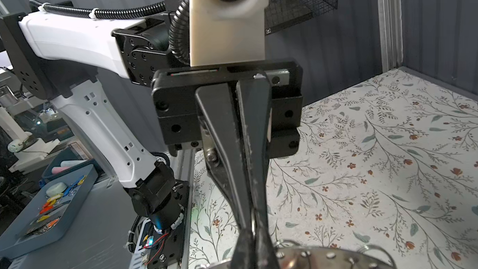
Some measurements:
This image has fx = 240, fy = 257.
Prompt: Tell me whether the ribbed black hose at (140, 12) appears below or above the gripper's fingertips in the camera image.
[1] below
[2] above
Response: [2] above

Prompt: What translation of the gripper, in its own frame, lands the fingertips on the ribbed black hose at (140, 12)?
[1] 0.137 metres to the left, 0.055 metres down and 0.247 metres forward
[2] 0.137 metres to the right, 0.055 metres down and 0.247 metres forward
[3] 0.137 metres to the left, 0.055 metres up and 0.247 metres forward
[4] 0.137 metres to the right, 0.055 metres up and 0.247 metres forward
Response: [3] 0.137 metres to the left, 0.055 metres up and 0.247 metres forward

